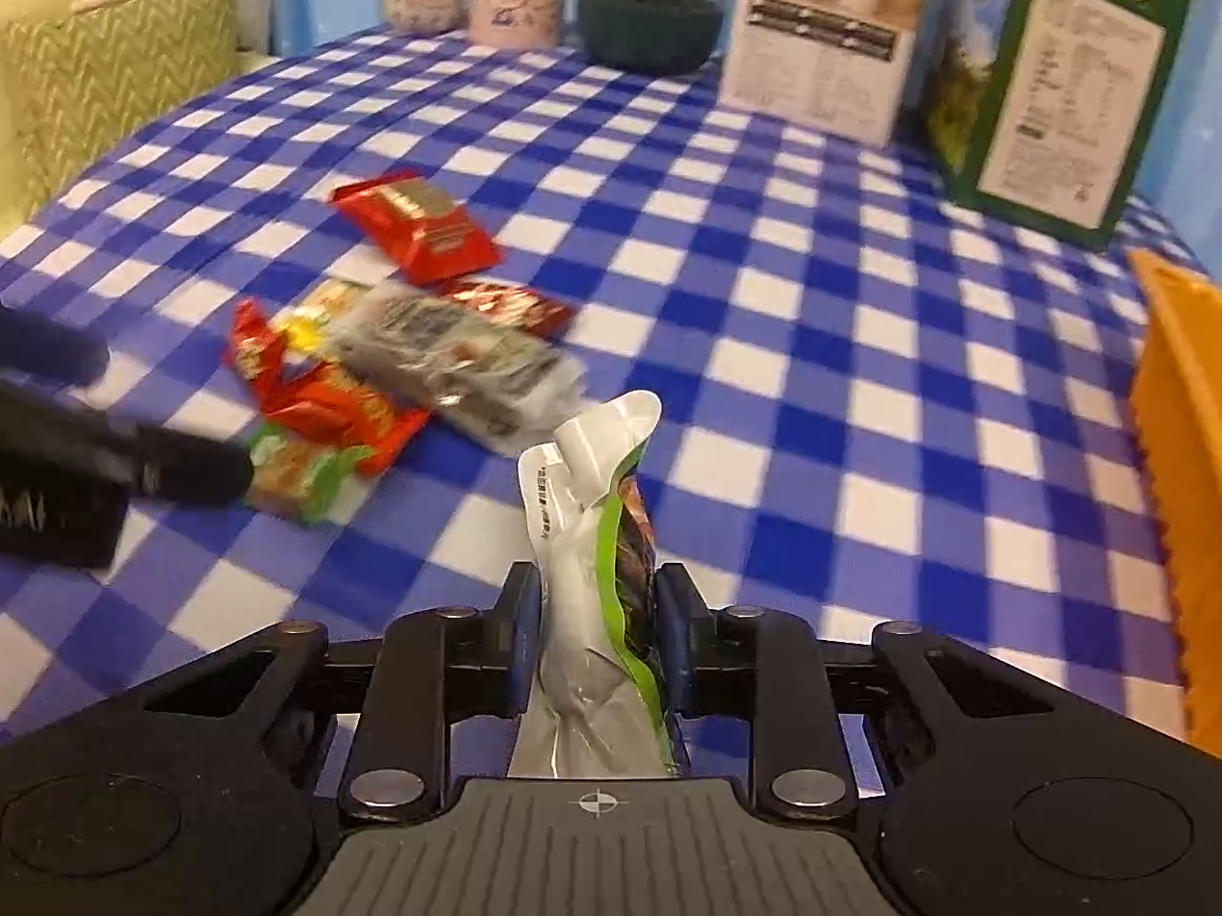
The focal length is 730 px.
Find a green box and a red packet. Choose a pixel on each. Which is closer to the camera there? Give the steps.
Green box: at (1060, 35), depth ≈ 31.9 cm
Red packet: at (414, 221), depth ≈ 28.0 cm
Depths: 28.0 < 31.9
Closer to the camera: red packet
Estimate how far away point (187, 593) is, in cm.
17.4
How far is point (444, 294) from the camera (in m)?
0.268
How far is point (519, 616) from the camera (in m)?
0.101
